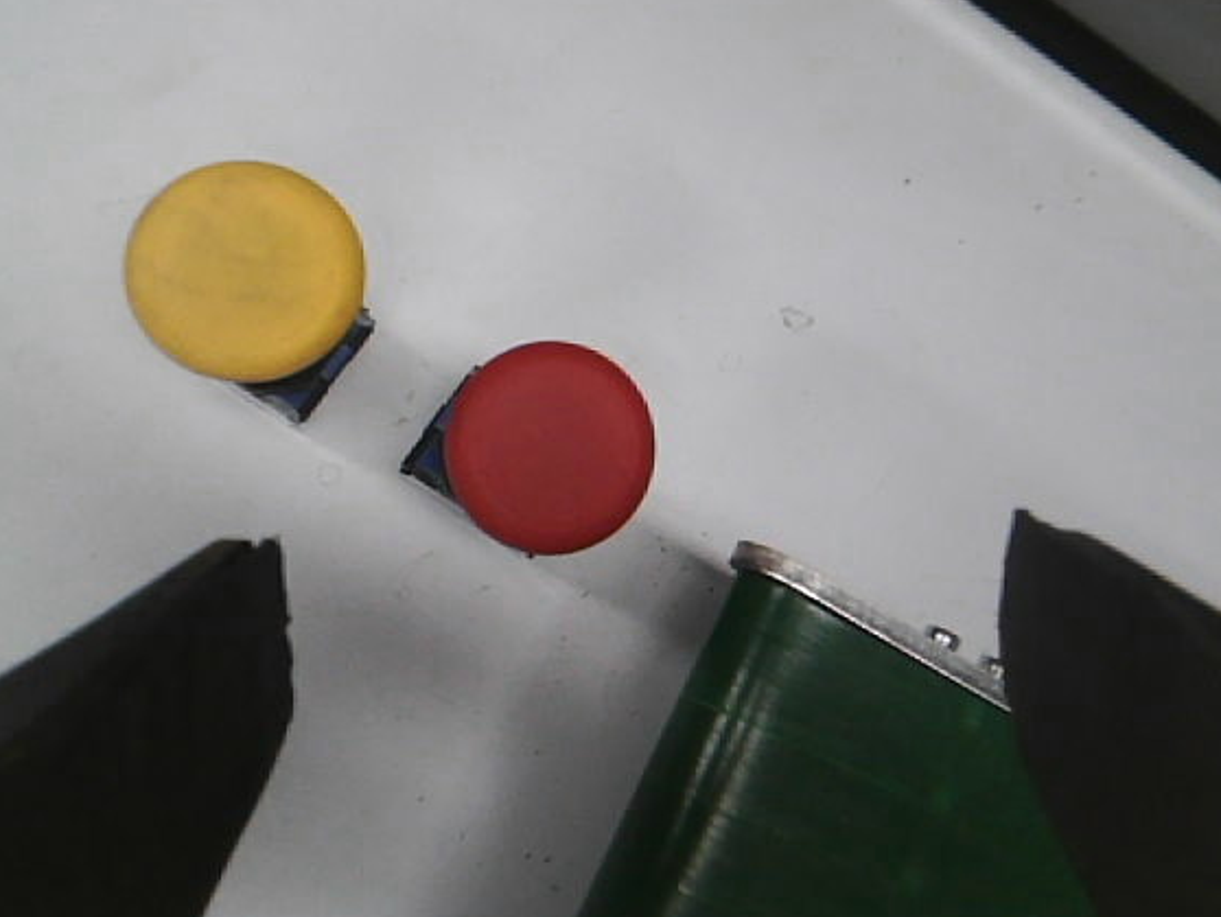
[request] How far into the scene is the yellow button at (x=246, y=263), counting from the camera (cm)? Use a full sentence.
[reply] The estimated depth of the yellow button at (x=246, y=263) from the camera is 18.3 cm.
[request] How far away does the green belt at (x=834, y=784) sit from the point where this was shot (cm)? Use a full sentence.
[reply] From the lens, the green belt at (x=834, y=784) is about 20.1 cm away.
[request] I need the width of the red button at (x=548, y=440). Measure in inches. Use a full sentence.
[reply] From the image, the width of the red button at (x=548, y=440) is estimated at 1.5 in.
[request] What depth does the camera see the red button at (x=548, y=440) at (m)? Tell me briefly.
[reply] The depth of the red button at (x=548, y=440) is 0.193 m.
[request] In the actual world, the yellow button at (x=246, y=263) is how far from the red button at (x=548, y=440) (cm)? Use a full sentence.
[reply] A straight line from the yellow button at (x=246, y=263) to the red button at (x=548, y=440) would be 6.0 cm long.
